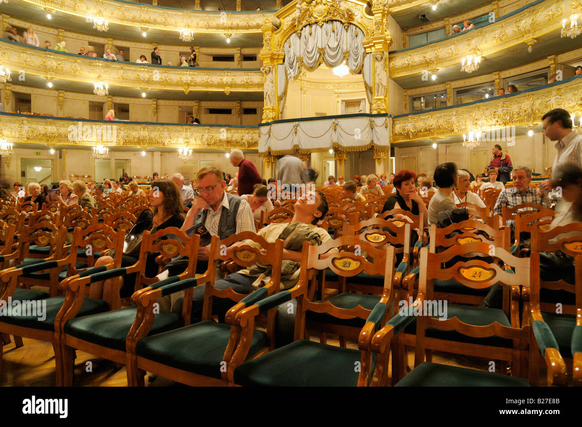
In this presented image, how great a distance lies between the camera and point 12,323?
203cm

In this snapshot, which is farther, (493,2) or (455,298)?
(493,2)

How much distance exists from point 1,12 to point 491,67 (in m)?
19.0

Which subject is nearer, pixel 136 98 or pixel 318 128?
pixel 318 128

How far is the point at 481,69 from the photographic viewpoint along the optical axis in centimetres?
1289

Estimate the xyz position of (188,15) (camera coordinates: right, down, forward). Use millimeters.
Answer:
(-4785, -9255, 16578)

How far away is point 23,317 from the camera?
1.99 metres

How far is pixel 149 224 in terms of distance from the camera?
2957 millimetres

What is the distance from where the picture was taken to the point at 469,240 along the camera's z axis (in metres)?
2.30

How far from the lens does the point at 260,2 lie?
18.0 meters

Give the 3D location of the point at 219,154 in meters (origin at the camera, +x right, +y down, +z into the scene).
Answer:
(-3.46, -2.84, 17.16)

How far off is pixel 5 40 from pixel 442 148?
16.4 m

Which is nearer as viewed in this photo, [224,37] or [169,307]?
[169,307]

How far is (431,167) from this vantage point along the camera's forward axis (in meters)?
13.9

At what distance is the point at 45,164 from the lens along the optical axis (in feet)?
51.5

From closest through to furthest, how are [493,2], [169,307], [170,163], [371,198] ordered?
[169,307] < [371,198] < [493,2] < [170,163]

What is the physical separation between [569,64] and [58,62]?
1814cm

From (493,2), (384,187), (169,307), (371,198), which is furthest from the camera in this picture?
(493,2)

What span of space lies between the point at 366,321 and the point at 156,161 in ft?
54.6

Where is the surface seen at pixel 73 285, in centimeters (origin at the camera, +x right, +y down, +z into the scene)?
(-119, 39, 194)

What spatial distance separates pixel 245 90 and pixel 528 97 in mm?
11262

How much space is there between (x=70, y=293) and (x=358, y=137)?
472 inches

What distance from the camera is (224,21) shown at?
16.7 meters
